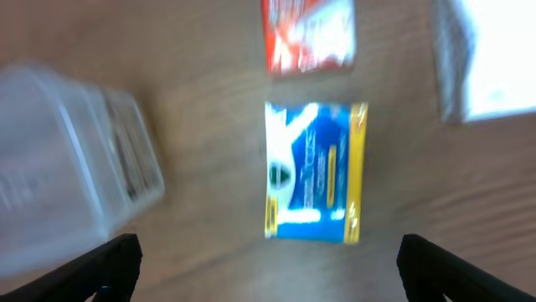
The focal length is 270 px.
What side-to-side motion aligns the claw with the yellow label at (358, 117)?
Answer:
Roughly 7.1 cm to the right.
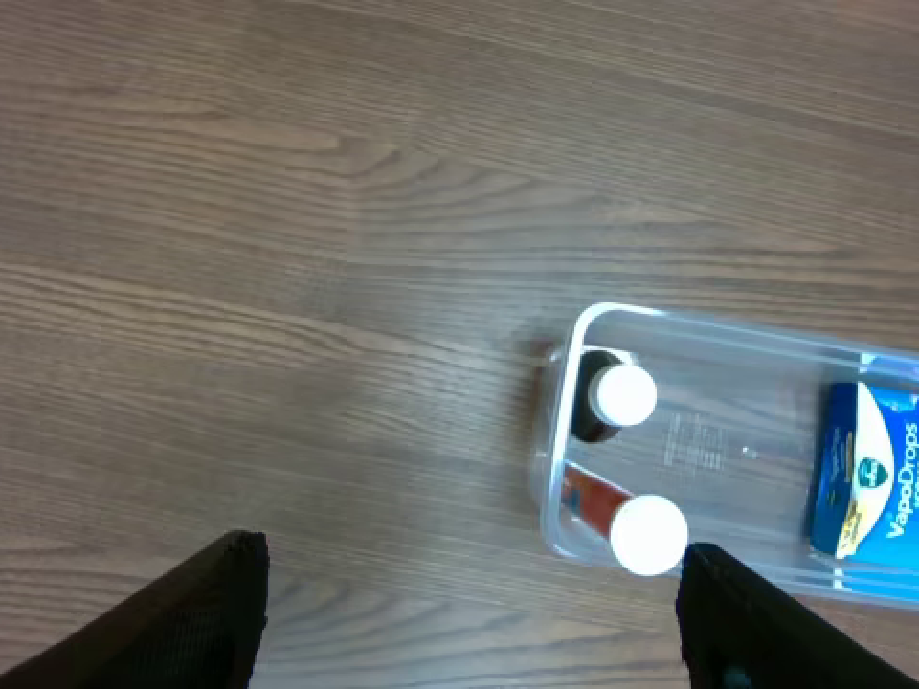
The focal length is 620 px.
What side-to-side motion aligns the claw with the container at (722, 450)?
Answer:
Roughly 17.0 cm to the right.
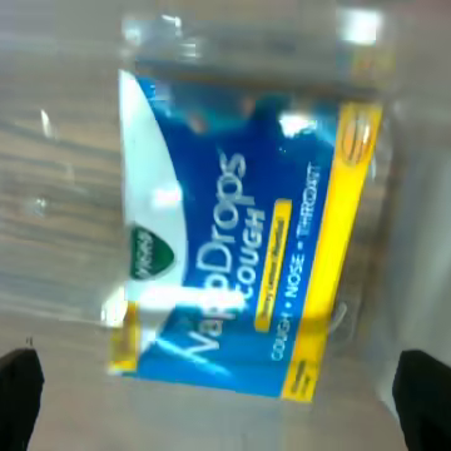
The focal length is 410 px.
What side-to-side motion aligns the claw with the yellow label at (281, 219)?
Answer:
Roughly 2.2 cm to the right.
